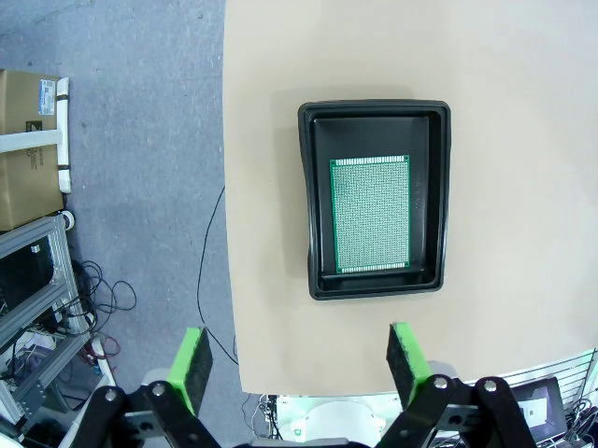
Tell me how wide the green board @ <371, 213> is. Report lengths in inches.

around 3.1 inches

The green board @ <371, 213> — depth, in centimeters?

around 33.3 centimeters

